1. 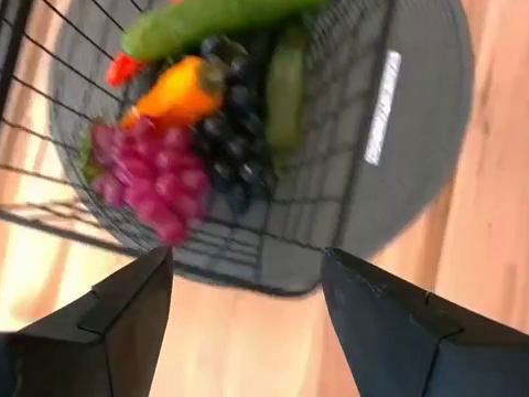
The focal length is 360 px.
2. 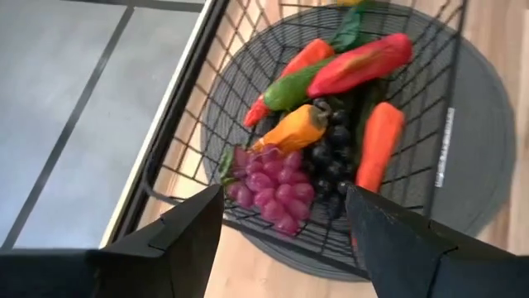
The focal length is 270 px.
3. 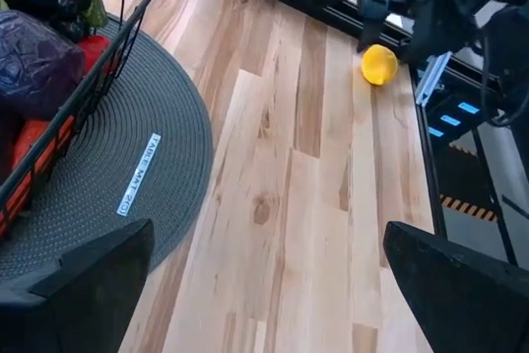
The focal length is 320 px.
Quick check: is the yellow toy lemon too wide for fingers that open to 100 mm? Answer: no
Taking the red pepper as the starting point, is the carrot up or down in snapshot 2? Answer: down
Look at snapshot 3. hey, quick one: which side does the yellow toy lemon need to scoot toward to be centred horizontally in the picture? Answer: left
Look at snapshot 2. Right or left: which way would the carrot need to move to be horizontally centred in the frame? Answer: left
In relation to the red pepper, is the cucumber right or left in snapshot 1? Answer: right
